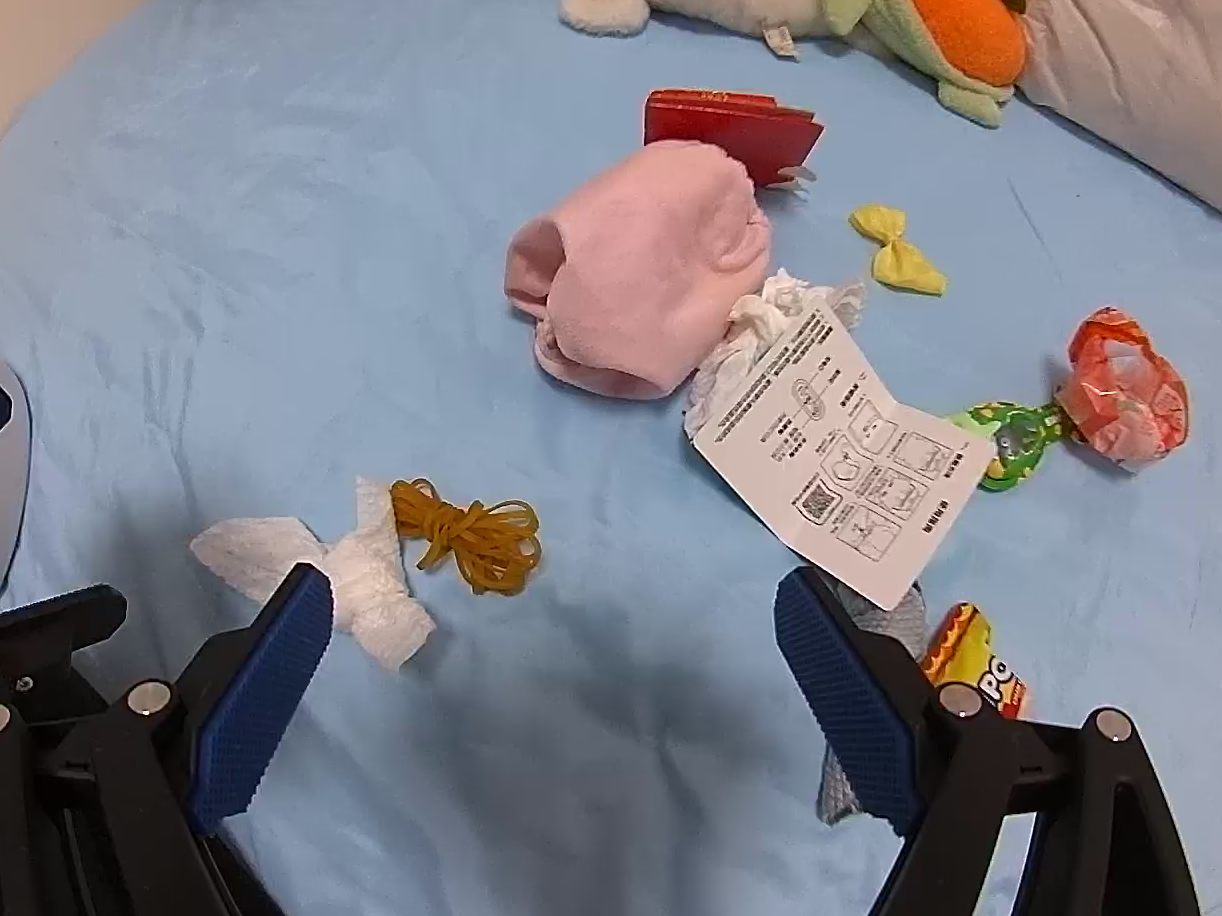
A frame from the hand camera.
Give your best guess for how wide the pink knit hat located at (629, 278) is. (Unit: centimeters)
Looks like 8.8 centimeters.

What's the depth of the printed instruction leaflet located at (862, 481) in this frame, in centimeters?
It's 24.9 centimeters away.

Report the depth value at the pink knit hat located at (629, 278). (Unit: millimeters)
The pink knit hat located at (629, 278) sits about 237 millimeters away.

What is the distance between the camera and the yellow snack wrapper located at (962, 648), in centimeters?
Roughly 20.7 centimeters.

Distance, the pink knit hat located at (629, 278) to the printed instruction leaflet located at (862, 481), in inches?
It comes to 5.4 inches.

